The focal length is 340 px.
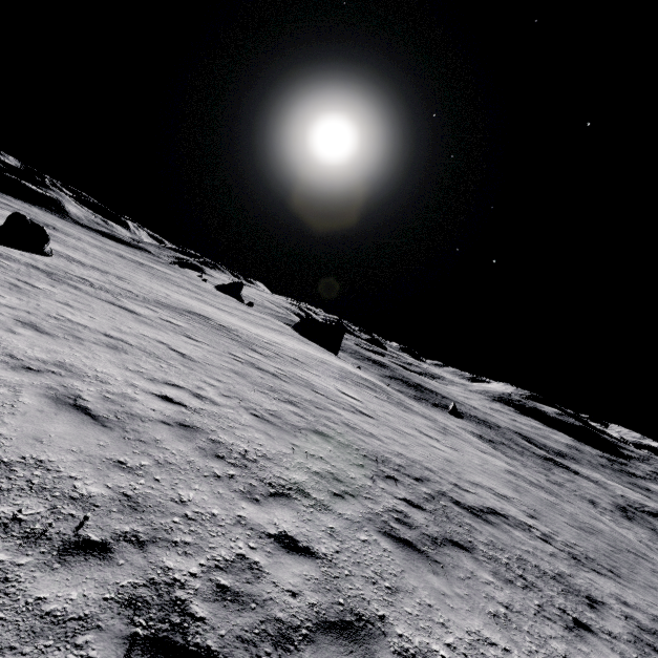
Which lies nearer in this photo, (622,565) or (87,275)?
(622,565)

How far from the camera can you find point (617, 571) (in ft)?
34.1

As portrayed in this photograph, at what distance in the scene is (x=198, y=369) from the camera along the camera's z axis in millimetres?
10271

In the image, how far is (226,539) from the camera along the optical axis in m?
3.97

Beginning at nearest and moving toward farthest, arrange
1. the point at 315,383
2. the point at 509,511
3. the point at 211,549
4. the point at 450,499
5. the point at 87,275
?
the point at 211,549, the point at 450,499, the point at 509,511, the point at 315,383, the point at 87,275

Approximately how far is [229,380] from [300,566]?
23.6 feet

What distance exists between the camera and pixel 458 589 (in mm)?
5196

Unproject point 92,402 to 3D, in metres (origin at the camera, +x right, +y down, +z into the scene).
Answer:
(-3.92, 1.23, 5.58)

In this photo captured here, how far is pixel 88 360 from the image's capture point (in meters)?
7.24

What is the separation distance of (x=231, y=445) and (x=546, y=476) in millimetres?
85138

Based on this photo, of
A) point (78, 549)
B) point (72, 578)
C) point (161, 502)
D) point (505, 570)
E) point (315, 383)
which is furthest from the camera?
point (315, 383)

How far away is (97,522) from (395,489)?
6263 mm

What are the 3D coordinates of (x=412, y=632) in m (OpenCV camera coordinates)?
(0.98, 3.54, 3.92)

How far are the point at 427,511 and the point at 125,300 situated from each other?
1701 centimetres

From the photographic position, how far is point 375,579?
4489 mm

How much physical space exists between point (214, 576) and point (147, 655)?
36.8 inches

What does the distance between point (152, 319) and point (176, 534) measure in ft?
43.1

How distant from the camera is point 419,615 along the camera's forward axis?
13.9 feet

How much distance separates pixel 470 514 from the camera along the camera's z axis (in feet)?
28.5

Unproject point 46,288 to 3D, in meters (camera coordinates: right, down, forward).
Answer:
(-10.45, -1.49, 12.42)

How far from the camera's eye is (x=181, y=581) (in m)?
3.20

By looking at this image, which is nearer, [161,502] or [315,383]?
[161,502]

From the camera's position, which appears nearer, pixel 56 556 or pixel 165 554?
pixel 56 556
